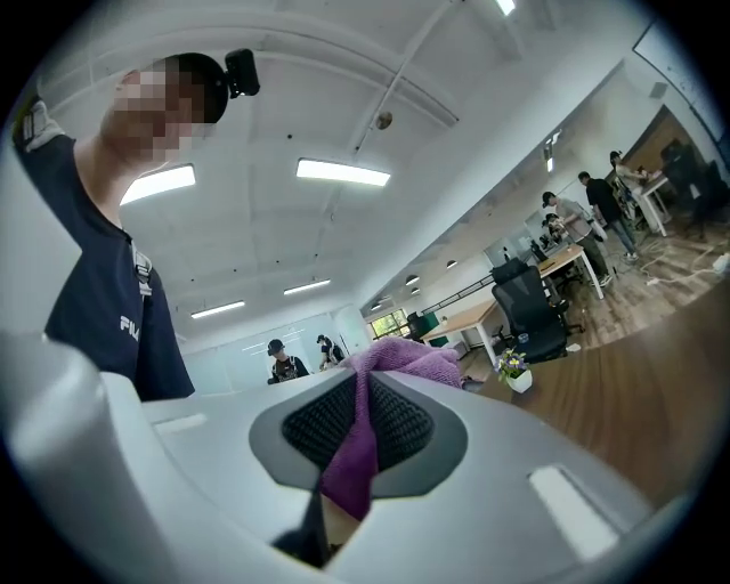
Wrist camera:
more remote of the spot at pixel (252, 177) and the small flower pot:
the spot at pixel (252, 177)
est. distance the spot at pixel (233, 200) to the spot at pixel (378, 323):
5.8 m
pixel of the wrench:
can't see any wrench
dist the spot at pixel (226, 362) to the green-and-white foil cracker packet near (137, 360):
not visible
